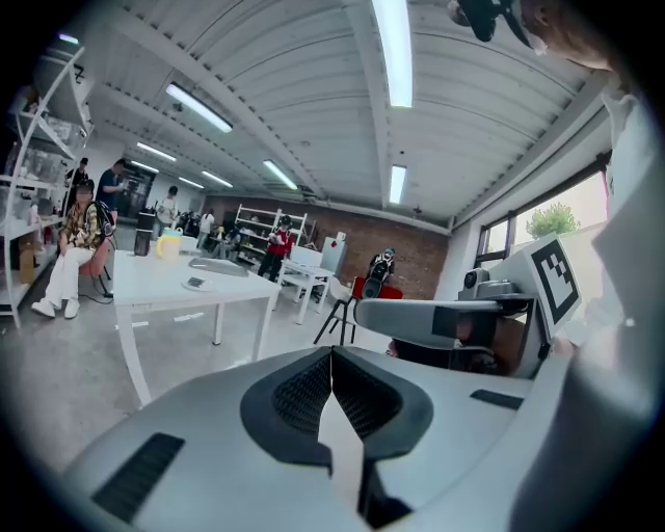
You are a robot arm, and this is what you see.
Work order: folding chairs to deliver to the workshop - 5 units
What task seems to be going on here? It isn't clear that any particular task is under way, though a gripper is being held or moved in a room where people are gathered.
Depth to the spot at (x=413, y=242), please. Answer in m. 3.87
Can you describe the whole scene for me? My gripper is in the foreground, and beyond it is a large room with a concrete floor, white tables, shelving and a brick wall at the back. Several people are sitting or standing around the room, and a white table to the left holds a dark bottle-like container and a yellow item. Long ceiling lights run overhead, and windows on the right show a green tree outside.
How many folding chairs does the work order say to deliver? The work order says to deliver 5 units.
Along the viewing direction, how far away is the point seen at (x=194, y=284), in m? 0.50
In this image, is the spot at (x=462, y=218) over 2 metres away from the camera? yep
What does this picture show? It shows a fisheye view over a gripper's jaws into a bright workshop-like room with white tables, shelves and several people.
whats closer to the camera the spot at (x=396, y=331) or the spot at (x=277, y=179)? spot at (x=396, y=331)
